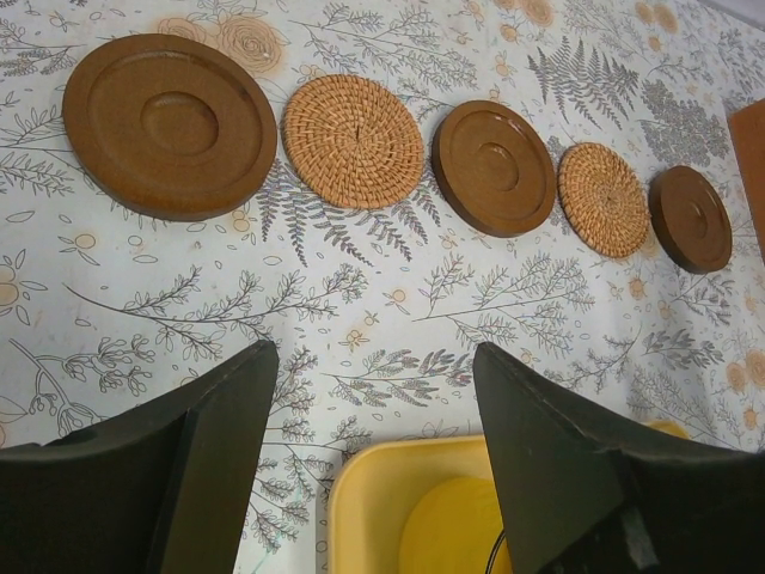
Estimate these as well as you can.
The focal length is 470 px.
To be level with the yellow tray at column 386, row 478, the gripper must still advance 7 millimeters.
Only counting the approach direction, the dark coaster at column 171, row 126 is forward of the fingertip plane by 155 millimeters.
To bring the tool in line with the dark coaster at column 171, row 126, nudge it left.
